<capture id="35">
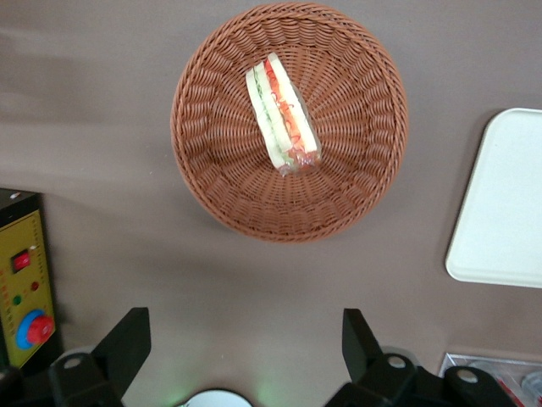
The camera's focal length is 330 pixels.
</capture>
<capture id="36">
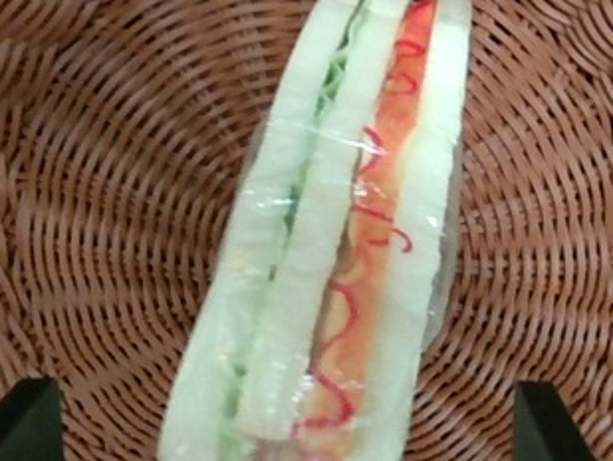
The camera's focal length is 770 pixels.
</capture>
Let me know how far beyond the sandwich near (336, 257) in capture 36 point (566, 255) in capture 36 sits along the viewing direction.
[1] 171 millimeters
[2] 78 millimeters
2

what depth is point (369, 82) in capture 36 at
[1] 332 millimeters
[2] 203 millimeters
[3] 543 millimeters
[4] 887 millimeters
2

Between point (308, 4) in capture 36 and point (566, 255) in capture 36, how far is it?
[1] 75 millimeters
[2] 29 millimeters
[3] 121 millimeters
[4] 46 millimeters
3

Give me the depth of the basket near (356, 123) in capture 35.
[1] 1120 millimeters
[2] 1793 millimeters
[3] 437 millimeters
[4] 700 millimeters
3

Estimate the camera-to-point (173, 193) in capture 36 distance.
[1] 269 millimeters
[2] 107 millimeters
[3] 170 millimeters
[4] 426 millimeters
1

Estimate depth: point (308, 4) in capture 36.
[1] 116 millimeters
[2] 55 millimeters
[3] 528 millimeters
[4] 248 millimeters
4

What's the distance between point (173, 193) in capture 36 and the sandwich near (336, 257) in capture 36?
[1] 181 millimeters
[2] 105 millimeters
2

